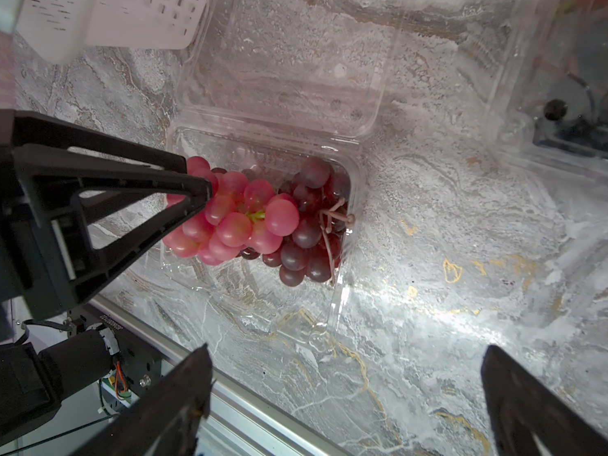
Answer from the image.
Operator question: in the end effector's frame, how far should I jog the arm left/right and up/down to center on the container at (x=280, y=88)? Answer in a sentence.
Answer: To line the gripper up with the container at (x=280, y=88) in its own frame, it should move 0.056 m to the left and 0.066 m up.
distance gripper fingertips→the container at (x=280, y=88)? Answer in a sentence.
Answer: The separation between the fingertips and the container at (x=280, y=88) measures 0.213 m.
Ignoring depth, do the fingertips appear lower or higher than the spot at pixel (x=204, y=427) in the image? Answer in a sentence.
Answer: The fingertips are higher in the image.
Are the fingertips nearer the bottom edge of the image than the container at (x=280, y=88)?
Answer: Yes.
